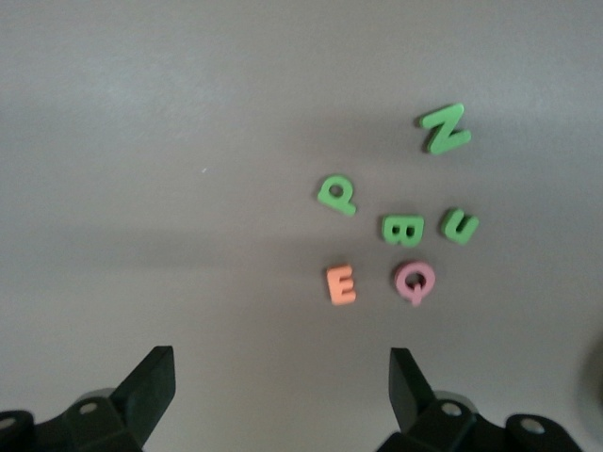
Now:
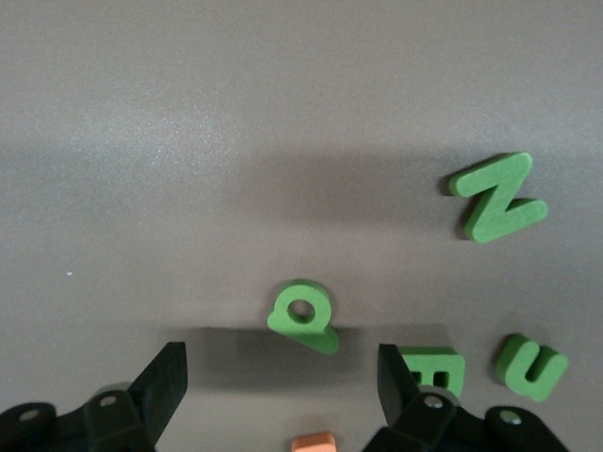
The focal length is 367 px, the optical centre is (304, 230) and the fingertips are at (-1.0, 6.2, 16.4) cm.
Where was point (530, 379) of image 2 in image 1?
[458, 231]
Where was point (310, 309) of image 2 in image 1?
[340, 191]
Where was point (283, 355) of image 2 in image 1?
[324, 218]
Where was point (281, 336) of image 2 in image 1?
[324, 206]
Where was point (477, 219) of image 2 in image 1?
[433, 141]
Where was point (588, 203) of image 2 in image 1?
[495, 132]
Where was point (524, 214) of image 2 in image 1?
[458, 138]
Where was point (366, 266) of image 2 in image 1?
[372, 167]
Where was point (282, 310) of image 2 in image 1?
[325, 190]
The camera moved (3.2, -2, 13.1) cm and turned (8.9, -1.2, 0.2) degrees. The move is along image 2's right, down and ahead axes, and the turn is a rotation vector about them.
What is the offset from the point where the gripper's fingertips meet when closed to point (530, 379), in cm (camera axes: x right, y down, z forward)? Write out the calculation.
Same point in image 1: (458, 231)
Lens distortion: small
Corrected for the turn = (458, 231) rotated by (-8.9, 1.2, -0.2) degrees = (469, 288)
Shift in y = 288 − 379 = -91 px
Pixels from centre = 288 − 230 = 58 px
Depth = (focal length × move down − pixels from centre × move ahead) ÷ shift = (367 × (-2) − 58 × 13.1) ÷ (-91) = (-734 − 759.8) ÷ (-91) = -1493.8 ÷ (-91) = 16.4 cm
Right of the camera ≈ 10.3 cm
Down from the camera ≈ 6.8 cm
From the fingertips = (right, down, depth) − fingertips = (10.3, 6.8, 16.4) − (-1.0, 6.2, 16.4) = (11.3, 0.6, 0.0) cm
Would the fingertips close on that exact spot? no
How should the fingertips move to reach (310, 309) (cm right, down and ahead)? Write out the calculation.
Same point in image 1: (340, 191)
Lens distortion: small
Corrected for the turn = (340, 191) rotated by (-8.9, 1.2, -0.2) degrees = (348, 248)
Shift in y = 248 − 309 = -61 px
Pixels from centre = 248 − 230 = 18 px
Depth = (focal length × move down − pixels from centre × move ahead) ÷ shift = (367 × (-2) − 18 × 13.1) ÷ (-61) = (-734 − 235.8) ÷ (-61) = -969.8 ÷ (-61) = 15.9 cm
Right of the camera = (x − centre x) × depth ÷ focal length = (310 − 304) × 15.9 ÷ 367 = 0.3 cm
Down from the camera = (y − centre y) × depth ÷ focal length = (309 − 230) × 15.9 ÷ 367 = 3.4 cm
From the fingertips = (right, down, depth) − fingertips = (0.3, 3.4, 15.9) − (-1.0, 6.2, 16.4) = (1.3, -2.8, -0.5) cm
Would the fingertips close on that exact spot? no
